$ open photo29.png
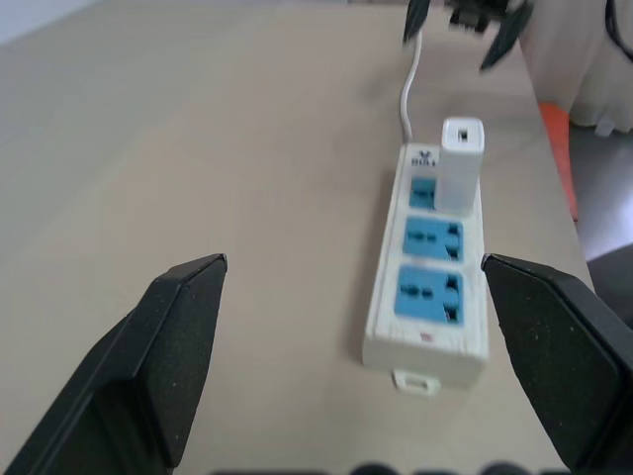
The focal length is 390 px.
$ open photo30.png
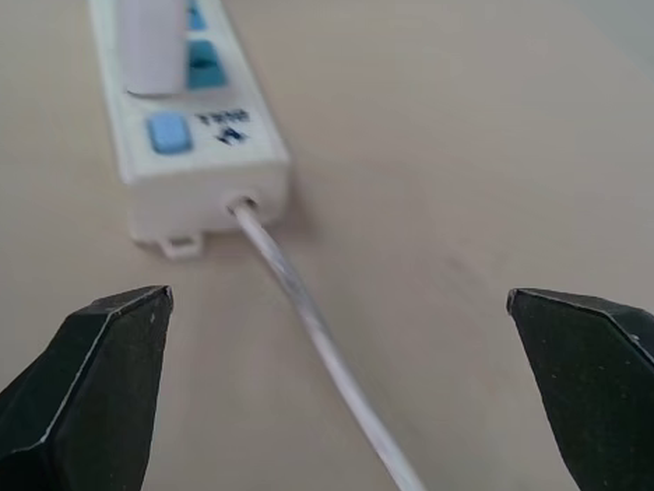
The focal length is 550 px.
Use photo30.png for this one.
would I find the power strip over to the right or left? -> Left
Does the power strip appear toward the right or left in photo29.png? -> Right
